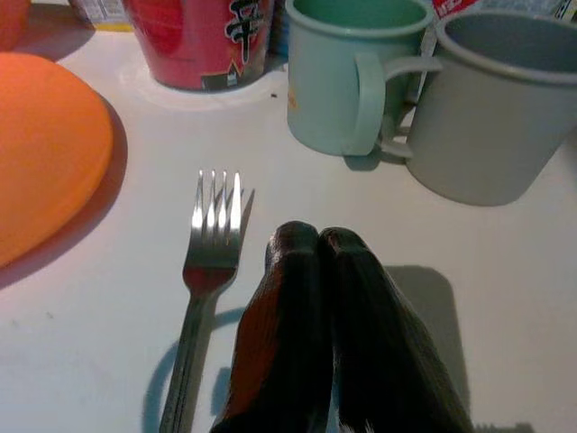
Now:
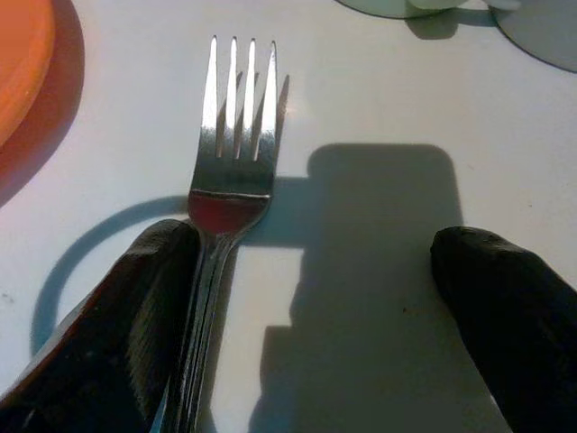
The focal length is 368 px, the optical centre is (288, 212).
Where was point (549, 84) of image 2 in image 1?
[431, 207]
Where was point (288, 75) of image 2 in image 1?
[254, 188]
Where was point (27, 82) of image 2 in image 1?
[90, 187]
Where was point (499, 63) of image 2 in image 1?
[399, 191]
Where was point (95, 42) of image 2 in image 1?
[135, 162]
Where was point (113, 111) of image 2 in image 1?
[137, 206]
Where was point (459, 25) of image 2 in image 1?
[380, 162]
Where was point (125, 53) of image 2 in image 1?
[153, 170]
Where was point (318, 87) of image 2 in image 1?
[272, 200]
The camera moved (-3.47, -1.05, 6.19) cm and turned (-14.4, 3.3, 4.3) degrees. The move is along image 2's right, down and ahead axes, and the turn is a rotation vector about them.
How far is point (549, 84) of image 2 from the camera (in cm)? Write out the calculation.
Same point in image 1: (431, 207)
Lens distortion: small
Without the rotation = (431, 207) rotated by (14.4, -3.3, -4.3) degrees = (408, 103)
Shift in x = 408 - 549 = -141 px
Pixels from centre = 408 - 288 = 120 px
Depth = (focal length * move right - pixels from centre * move ahead) / shift = (368 * (-3.47) - 120 * 6.19) / (-141) = (-1276.96 - 742.8) / (-141) = -2019.76 / (-141) = 14.3 cm
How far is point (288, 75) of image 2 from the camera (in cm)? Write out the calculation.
Same point in image 1: (254, 188)
Lens distortion: small
Without the rotation = (254, 188) rotated by (14.4, -3.3, -4.3) degrees = (225, 95)
Shift in x = 225 - 288 = -63 px
Pixels from centre = 225 - 288 = -63 px
Depth = (focal length * move right - pixels from centre * move ahead) / shift = (368 * (-3.47) - (-63) * 6.19) / (-63) = (-1276.96 - (-389.97)) / (-63) = -886.99 / (-63) = 14.1 cm
